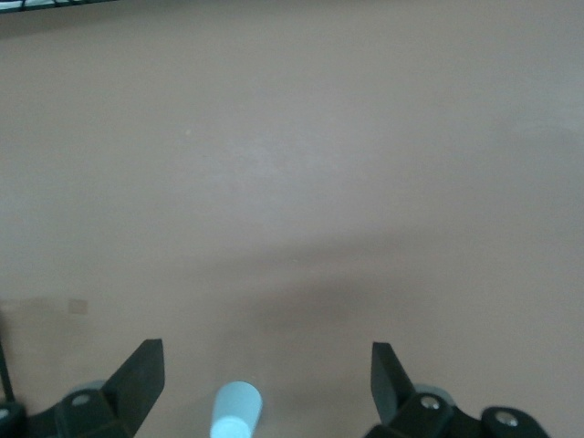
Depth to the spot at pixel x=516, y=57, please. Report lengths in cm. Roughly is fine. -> It's 55 cm away.
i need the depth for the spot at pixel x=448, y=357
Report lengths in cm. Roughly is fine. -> That's 58 cm.
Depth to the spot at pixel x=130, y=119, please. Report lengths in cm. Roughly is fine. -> Roughly 54 cm from the viewpoint.
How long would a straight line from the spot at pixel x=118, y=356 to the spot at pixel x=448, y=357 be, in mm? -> That's roughly 538 mm.
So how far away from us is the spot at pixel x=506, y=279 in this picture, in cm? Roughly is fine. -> I'd estimate 57 cm.
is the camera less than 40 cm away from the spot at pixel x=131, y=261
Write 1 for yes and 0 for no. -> 0
